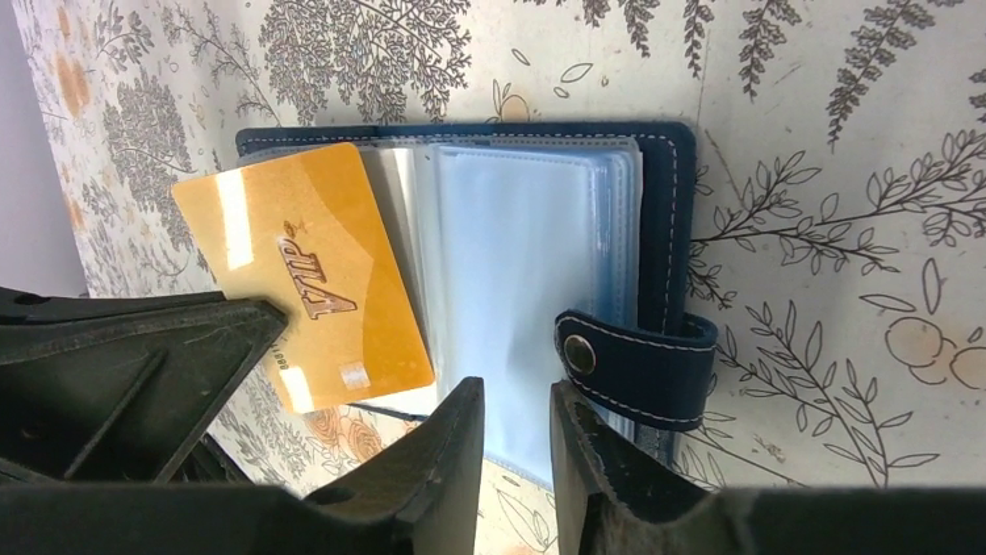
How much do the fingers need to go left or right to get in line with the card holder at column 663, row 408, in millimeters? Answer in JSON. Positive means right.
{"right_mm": 32}
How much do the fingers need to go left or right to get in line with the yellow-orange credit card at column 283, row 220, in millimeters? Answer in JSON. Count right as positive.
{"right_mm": -68}
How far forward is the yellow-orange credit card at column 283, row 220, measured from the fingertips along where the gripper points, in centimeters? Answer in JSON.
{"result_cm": 4.6}
